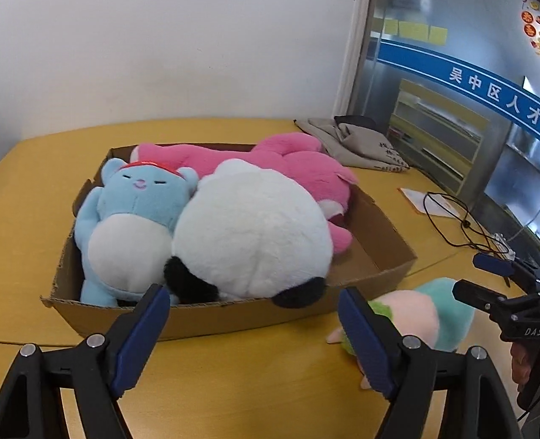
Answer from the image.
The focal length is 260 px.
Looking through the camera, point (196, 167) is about 371 mm away.
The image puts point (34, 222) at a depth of 329 mm.
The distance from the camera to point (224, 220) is 211 mm.
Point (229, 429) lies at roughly 188 mm from the camera.
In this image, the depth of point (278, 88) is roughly 883 mm.
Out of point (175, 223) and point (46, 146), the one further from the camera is point (46, 146).
